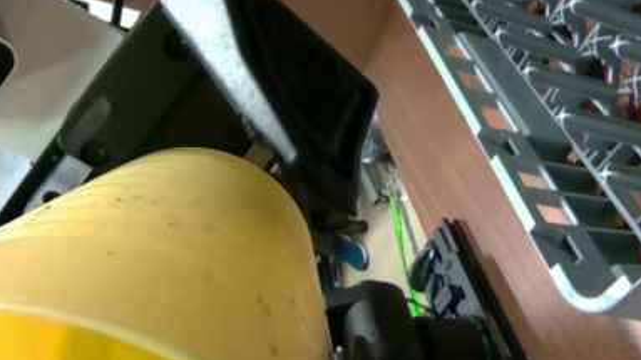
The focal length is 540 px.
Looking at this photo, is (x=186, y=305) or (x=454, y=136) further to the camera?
(x=454, y=136)

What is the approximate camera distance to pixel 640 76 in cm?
35.4

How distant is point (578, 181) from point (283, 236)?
337 mm

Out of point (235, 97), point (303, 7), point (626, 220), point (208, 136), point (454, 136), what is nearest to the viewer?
point (235, 97)

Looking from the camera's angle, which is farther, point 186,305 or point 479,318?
point 479,318

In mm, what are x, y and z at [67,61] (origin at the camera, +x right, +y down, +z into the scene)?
(-101, -48, 217)

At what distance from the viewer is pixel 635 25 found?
1.188ft

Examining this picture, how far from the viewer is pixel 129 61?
0.487 ft

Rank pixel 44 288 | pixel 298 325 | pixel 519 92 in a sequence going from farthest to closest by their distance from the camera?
pixel 519 92 → pixel 298 325 → pixel 44 288

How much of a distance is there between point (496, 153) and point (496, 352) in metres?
0.183

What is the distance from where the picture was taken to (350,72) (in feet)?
0.505

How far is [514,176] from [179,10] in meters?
0.287

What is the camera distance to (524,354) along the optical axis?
1.510 ft

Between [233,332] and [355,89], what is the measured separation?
97 millimetres

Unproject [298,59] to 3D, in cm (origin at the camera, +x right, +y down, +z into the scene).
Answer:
(-0.6, -3.3, 14.6)

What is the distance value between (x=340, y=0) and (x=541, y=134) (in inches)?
16.86

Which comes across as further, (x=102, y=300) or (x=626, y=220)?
(x=626, y=220)

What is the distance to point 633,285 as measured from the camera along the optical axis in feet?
0.866

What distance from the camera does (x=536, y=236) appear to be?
336 mm

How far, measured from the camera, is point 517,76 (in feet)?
1.521

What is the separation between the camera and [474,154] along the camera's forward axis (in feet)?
1.862

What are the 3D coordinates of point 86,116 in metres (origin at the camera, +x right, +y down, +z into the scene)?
(-0.066, -0.018, 0.153)

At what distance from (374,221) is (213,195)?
66.7 centimetres
